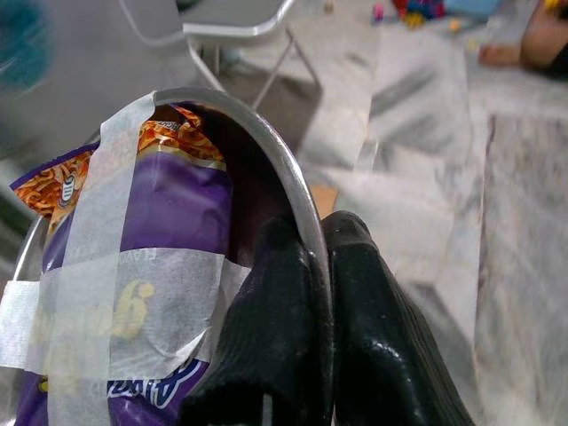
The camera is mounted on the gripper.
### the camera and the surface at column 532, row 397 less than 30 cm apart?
No

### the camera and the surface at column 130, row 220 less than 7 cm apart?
No

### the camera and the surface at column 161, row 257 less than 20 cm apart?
Yes

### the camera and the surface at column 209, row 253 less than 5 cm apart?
No

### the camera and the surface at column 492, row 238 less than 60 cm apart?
No

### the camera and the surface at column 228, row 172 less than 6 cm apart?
No

